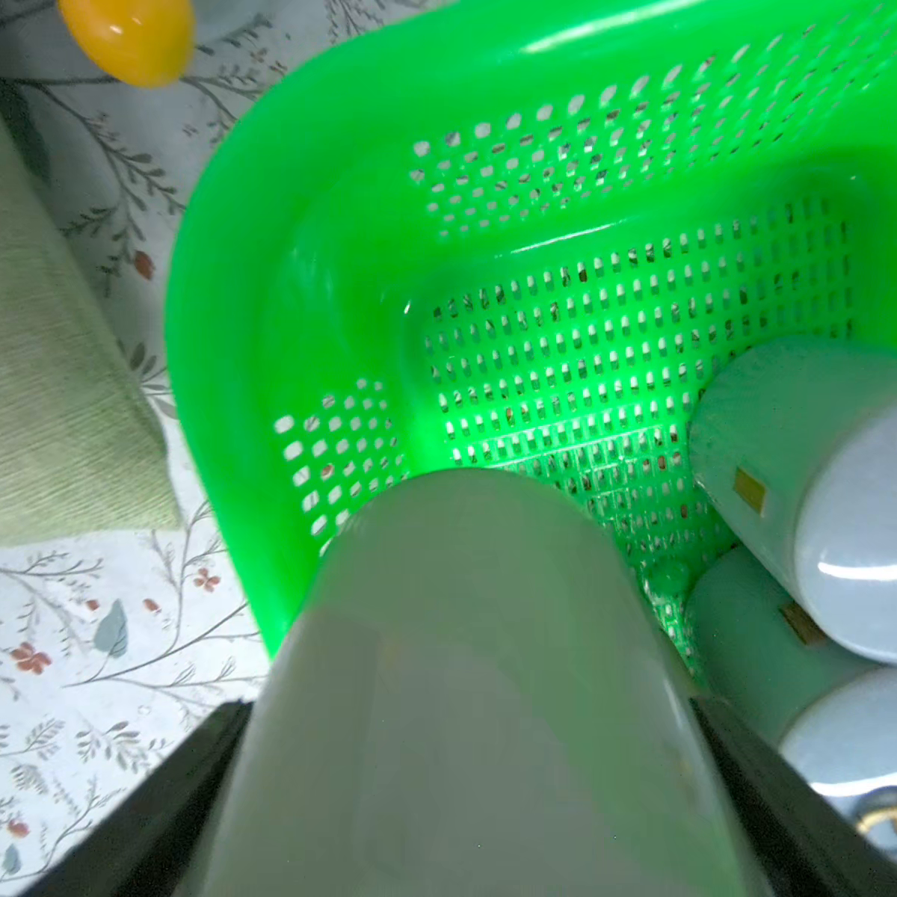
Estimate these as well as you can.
in-plane offset from the gripper axis to the bright green basket near <537, 200> (cm; use signs: + is left and down) = -1.6, -8.0
the bright green basket near <537, 200> distance from viewpoint (cm) = 16.3
